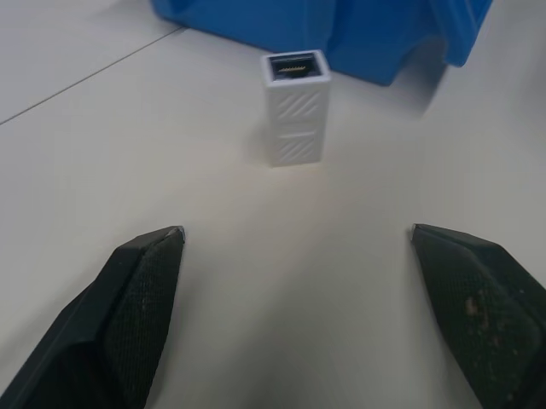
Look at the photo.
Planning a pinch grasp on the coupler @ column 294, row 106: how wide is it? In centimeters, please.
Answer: 2.0
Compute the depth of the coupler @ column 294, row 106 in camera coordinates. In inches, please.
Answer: 4.2
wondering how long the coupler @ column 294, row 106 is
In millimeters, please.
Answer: 38
